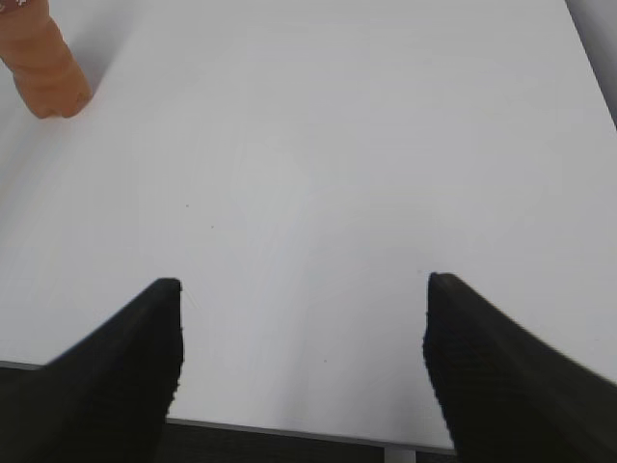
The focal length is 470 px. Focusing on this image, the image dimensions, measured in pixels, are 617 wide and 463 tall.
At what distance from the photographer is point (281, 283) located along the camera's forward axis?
1.204ft

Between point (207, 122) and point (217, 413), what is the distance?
27.6 centimetres

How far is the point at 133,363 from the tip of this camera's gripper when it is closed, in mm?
45

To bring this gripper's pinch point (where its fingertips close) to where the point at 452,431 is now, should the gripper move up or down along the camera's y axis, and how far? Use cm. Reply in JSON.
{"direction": "down", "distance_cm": 2.2}

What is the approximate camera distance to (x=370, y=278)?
0.371 metres

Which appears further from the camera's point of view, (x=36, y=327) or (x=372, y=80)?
(x=372, y=80)

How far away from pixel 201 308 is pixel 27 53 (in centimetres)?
25.3

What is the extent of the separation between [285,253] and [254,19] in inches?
12.99

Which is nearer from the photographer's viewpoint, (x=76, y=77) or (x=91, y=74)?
(x=76, y=77)

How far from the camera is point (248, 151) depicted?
447 mm

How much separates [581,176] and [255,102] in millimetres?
319

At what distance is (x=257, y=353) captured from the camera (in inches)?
13.19

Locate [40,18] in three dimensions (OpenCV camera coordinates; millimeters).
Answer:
(-214, -155, 378)

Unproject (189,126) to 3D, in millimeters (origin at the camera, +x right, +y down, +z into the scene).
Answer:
(-119, -86, 466)

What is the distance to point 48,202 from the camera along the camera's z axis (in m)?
0.410

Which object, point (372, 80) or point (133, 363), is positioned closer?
point (133, 363)

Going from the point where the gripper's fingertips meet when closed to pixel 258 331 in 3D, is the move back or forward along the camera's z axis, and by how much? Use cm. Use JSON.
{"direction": "forward", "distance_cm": 22.3}

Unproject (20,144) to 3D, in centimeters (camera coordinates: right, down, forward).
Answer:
(-27.2, -6.5, 44.8)

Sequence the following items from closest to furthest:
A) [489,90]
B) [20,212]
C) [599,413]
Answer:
1. [599,413]
2. [20,212]
3. [489,90]

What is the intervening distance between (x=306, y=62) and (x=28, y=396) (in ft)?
1.634

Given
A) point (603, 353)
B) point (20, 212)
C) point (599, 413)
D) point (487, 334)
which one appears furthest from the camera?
point (20, 212)

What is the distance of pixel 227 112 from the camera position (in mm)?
479

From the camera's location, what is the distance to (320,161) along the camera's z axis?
441mm

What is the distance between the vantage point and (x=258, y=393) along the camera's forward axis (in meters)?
0.319

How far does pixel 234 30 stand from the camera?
1.840ft

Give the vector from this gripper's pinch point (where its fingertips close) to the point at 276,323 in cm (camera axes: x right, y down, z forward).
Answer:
(-2.4, 5.5, 22.7)

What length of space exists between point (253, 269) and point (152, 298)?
272 millimetres
